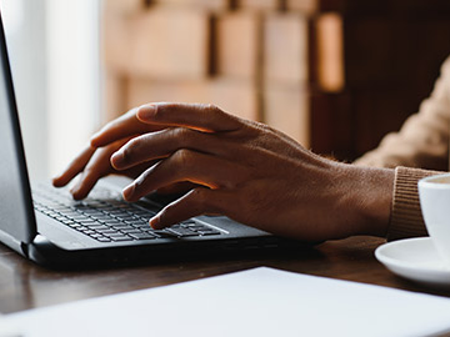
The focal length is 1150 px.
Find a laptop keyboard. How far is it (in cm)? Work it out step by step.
Location: (110, 216)
Endpoints: (35, 201), (220, 234)
Size in pixels = √((220 − 35)² + (234 − 201)²) = 188 px
Physical size ≈ 16.9 cm
Depth = focal length × physical size / size in pixels = 1150 × 16.9 / 188 = 103.4 cm
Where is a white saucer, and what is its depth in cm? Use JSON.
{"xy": [443, 277], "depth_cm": 80.1}
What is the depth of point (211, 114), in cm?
95.7
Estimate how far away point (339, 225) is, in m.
0.955
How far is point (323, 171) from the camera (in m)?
0.975
